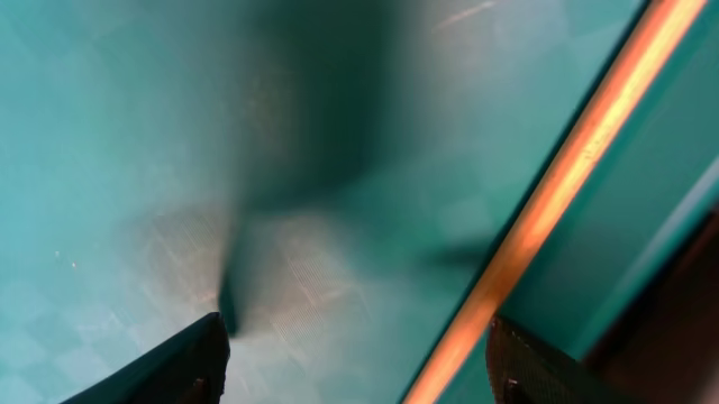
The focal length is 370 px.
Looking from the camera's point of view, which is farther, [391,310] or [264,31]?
[391,310]

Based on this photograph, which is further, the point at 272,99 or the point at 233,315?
the point at 233,315

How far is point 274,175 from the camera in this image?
0.087m

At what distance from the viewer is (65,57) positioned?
3.04 inches

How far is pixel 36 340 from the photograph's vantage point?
104 millimetres

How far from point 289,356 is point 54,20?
3.90 inches

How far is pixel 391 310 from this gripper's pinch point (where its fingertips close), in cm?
1.3

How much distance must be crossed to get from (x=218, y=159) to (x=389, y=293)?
5.6cm

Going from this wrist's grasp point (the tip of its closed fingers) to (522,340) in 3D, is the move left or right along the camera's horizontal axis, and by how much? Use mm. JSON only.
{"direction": "right", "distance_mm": 36}

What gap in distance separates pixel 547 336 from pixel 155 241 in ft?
0.341

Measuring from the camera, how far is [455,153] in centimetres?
8.5

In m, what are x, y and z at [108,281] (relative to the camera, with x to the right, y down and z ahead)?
(-0.067, 0.022, 0.097)

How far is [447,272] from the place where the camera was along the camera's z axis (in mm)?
97

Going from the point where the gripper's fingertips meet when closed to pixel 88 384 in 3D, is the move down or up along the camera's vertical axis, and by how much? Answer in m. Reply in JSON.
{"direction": "down", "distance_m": 0.022}

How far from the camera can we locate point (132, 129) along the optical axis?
0.083m

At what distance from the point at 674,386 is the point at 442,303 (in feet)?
0.169

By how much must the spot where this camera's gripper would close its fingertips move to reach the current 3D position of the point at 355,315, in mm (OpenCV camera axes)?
(0, -3, 7)

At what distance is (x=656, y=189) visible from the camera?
79 millimetres

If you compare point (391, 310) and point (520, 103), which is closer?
point (520, 103)

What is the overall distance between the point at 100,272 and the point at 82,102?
0.146 ft

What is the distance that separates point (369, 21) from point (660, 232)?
0.256 feet

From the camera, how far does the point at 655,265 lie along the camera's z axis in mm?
83

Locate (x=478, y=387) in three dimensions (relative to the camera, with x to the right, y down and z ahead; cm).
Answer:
(3.6, 5.5, 10.6)

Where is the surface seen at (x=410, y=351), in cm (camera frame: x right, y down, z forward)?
(1.6, 4.5, 10.7)

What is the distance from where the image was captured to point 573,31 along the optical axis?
0.076 metres
